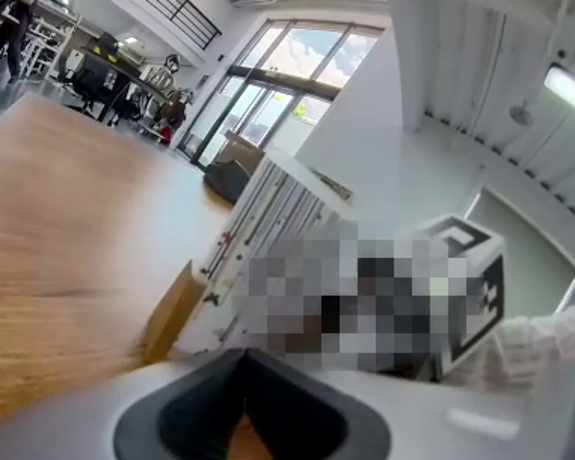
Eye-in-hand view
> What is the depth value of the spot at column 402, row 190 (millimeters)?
2814
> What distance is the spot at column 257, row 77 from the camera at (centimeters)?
439.0
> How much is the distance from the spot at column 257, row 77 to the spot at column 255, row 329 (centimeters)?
544.2
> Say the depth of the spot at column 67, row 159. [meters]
0.221
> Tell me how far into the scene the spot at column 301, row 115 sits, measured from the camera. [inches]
155.5
